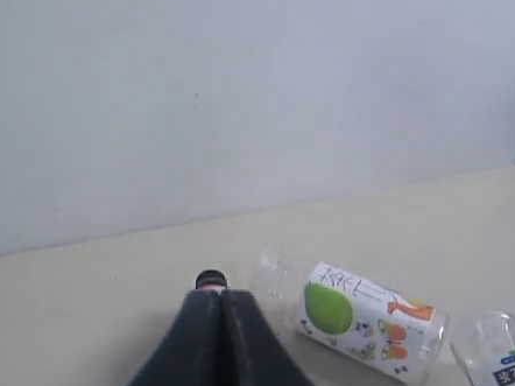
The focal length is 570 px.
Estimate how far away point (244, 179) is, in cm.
71.2
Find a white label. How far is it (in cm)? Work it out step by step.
Position in the image: (352, 315)
Opposite edges: (350, 354), (378, 286)
Size in the image = sqrt((378 - 350)**2 + (354 - 286)**2) = 74 px
True size ~ 6.6 cm
Distance = focal length * true size / size in the image = 570 * 6.6 / 74 = 50.8 cm
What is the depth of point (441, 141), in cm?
85.7
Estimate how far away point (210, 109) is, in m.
0.639
